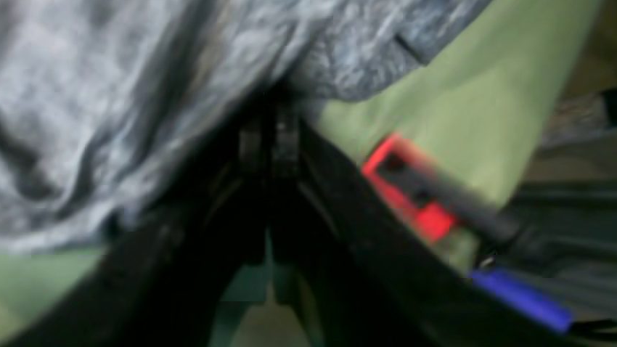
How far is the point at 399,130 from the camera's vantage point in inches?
4.56

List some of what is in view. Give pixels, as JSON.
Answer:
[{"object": "T-shirt", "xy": [52, 27]}]

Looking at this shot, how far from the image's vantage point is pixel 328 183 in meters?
0.083

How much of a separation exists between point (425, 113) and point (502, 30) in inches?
1.46

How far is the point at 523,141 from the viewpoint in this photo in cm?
12.6

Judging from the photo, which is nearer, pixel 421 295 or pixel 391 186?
pixel 421 295

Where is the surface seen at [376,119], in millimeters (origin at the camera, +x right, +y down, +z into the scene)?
(19, -15, 113)

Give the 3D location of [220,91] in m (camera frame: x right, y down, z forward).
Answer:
(-0.022, -0.020, 0.095)

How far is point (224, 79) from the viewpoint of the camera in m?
0.096

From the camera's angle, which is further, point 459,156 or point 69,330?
point 459,156

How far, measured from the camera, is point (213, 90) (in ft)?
0.313

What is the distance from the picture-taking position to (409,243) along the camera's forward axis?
0.069m

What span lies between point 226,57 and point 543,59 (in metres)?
0.100

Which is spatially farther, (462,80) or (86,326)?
(462,80)

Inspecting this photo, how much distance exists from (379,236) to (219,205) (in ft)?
0.105

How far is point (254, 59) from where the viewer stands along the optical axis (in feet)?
0.314

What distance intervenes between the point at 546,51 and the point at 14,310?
168 mm

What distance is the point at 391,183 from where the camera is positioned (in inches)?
4.36
